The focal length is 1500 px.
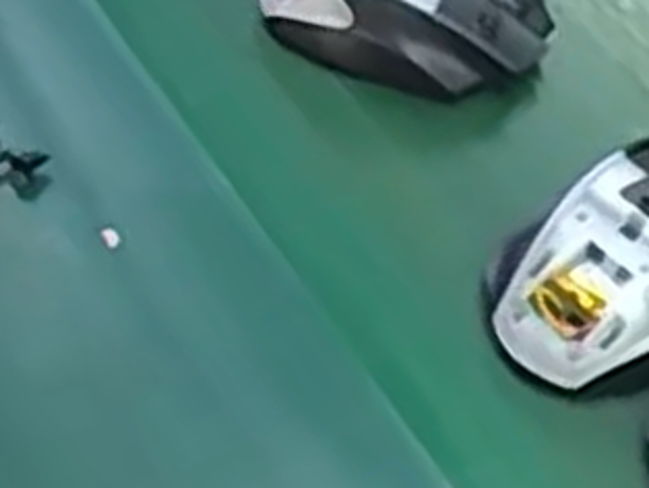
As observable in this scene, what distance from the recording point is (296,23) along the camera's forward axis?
2.027 feet

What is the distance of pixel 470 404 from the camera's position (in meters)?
0.52

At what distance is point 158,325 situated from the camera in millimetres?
528

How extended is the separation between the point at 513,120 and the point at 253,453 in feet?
0.64

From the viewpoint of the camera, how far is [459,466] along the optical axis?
1.645 feet

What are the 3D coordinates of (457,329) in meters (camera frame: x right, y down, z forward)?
(0.046, 0.030, 0.537)

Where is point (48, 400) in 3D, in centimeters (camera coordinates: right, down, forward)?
(-9.2, 5.2, 49.9)

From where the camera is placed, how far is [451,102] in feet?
2.02

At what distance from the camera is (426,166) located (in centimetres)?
60.2

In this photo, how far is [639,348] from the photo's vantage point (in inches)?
20.07

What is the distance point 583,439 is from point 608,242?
0.07m

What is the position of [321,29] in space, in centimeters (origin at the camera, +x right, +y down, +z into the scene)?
(-0.1, -8.8, 61.4)

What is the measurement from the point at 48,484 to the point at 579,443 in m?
0.17

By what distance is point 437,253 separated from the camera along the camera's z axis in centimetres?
56.4

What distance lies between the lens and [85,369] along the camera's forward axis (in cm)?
50.8

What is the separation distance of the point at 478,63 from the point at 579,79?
0.134 ft

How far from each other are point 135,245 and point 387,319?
95 millimetres

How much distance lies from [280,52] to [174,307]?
5.71 inches
